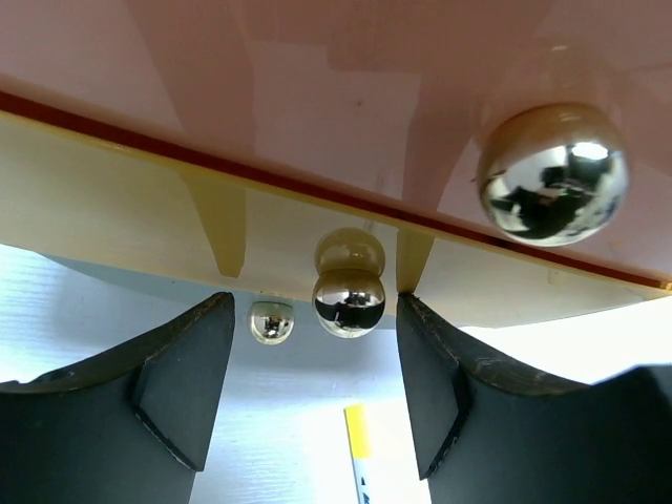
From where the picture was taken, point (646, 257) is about 0.12 m away.
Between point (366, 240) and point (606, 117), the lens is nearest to point (606, 117).
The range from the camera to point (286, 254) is 0.12 m.
